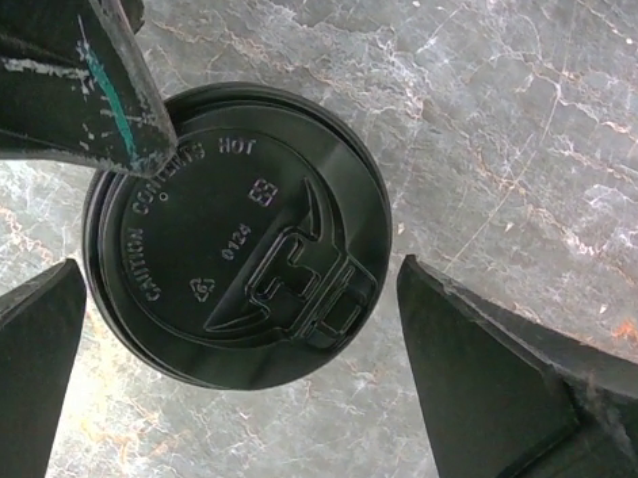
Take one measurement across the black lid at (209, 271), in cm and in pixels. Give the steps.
Real span: about 8.6 cm
Edges: (132, 350), (348, 129)
Span in pixels = sqrt((348 - 132)^2 + (350 - 129)^2) = 309 px
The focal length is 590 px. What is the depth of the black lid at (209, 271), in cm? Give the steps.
Depth = focal length * real span / span in pixels = 590 * 8.6 / 309 = 16.4 cm
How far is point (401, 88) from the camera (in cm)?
28.5
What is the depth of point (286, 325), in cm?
16.3
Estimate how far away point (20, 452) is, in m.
0.109
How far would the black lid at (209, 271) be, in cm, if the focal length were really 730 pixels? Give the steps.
Depth = focal length * real span / span in pixels = 730 * 8.6 / 309 = 20.3 cm
